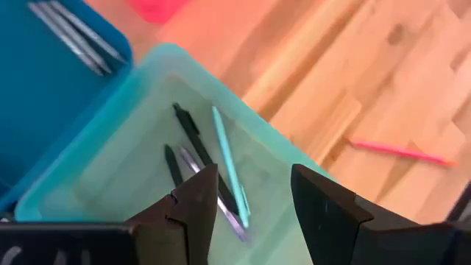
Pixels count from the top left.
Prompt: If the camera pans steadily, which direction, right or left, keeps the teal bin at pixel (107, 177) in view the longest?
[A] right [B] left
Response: [B] left

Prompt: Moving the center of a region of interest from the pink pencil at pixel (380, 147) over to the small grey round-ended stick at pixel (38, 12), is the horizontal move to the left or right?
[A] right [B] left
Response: [B] left

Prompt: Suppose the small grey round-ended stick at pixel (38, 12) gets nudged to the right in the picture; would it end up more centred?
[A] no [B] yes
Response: [B] yes

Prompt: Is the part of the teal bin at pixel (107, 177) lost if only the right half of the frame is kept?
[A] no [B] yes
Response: [B] yes

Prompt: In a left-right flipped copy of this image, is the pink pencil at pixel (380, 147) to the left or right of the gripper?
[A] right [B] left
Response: [B] left

